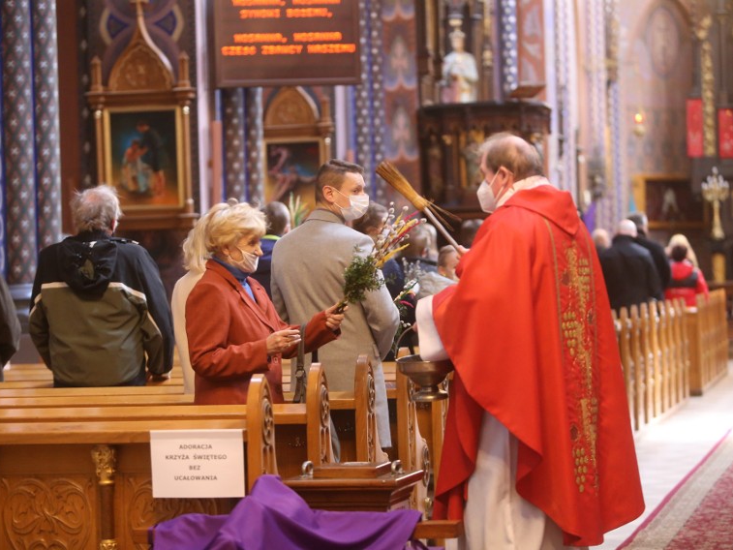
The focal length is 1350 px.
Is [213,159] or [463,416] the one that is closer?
[463,416]

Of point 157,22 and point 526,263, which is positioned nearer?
point 526,263

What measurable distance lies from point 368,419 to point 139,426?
941 millimetres

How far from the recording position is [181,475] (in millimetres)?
4327

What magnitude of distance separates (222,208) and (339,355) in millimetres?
809

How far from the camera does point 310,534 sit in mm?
3786

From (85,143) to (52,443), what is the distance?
301 inches

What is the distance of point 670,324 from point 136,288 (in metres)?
7.85

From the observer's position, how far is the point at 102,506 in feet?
15.1

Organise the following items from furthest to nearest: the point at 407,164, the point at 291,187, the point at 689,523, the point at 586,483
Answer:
the point at 407,164, the point at 291,187, the point at 689,523, the point at 586,483

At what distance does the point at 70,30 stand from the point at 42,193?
85.5 inches

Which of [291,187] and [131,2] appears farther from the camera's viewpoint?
[291,187]

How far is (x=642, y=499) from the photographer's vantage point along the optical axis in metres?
4.74

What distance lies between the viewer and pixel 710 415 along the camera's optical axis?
41.3 feet

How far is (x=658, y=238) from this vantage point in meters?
28.9

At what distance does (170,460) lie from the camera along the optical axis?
4.35 metres

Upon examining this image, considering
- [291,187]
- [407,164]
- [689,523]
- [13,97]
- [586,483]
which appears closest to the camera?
[586,483]

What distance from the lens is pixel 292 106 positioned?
15282mm

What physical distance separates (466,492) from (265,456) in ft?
2.26

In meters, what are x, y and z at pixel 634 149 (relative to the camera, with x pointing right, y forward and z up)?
(5.80, 29.32, 2.71)

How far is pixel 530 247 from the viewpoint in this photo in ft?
14.6

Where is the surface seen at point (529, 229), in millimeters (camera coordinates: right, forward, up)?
(534, 4446, 151)

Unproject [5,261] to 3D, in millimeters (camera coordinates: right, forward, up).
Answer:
(-2777, 10374, 101)
